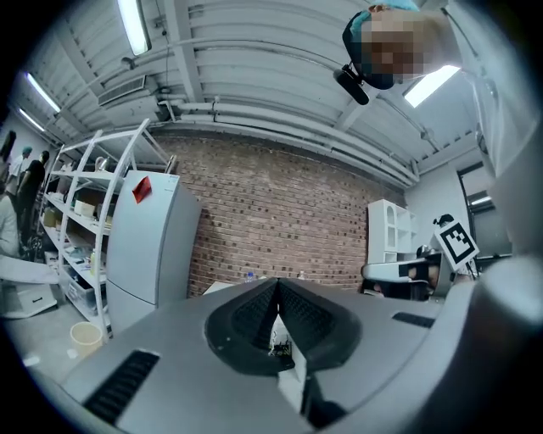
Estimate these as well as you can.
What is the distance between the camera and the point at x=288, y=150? 5.2ft
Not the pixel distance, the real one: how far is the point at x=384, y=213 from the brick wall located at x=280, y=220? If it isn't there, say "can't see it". 4.3ft
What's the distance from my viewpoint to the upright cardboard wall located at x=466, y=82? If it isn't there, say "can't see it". can't see it
